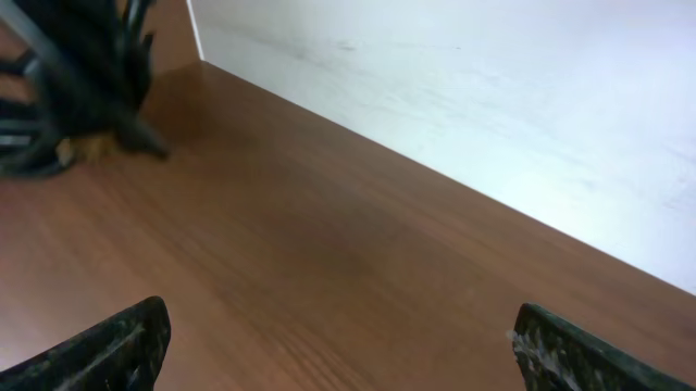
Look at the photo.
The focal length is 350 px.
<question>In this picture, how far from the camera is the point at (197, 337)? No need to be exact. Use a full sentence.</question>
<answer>Measured from the camera, the point at (197, 337) is 42 cm away.</answer>
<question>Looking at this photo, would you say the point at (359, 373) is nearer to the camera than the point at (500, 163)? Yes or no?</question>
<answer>Yes.</answer>
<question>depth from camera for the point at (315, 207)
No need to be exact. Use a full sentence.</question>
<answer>In this image, the depth of the point at (315, 207) is roughly 59 cm.</answer>
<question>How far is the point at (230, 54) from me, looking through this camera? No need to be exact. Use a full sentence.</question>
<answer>The point at (230, 54) appears at a camera distance of 91 cm.</answer>
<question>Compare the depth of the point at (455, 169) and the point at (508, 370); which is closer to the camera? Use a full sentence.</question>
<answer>The nearer to the camera, of the point at (455, 169) and the point at (508, 370), is the point at (508, 370).</answer>
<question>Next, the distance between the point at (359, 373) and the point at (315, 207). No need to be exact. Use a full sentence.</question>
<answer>distance from the point at (359, 373) to the point at (315, 207) is roughly 27 cm</answer>
